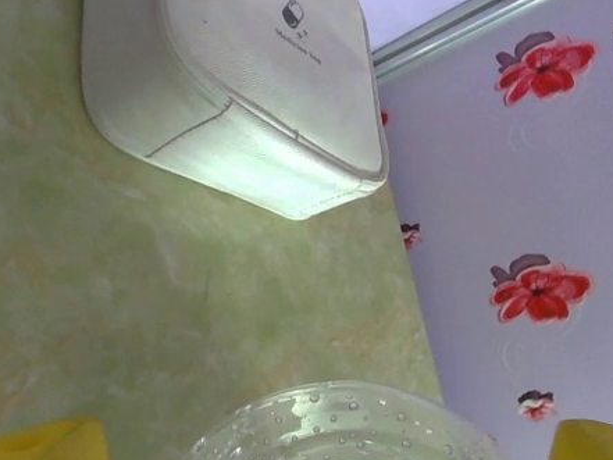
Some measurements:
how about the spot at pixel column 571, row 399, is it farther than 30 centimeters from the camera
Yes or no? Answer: yes
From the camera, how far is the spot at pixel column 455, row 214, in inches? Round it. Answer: 29 inches
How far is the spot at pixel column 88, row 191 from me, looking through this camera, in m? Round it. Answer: 0.34 meters
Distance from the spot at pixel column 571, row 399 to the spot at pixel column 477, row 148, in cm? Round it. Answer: 33 centimeters
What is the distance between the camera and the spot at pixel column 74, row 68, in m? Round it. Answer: 0.36 meters
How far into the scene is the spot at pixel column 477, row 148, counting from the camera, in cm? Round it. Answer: 71 centimeters
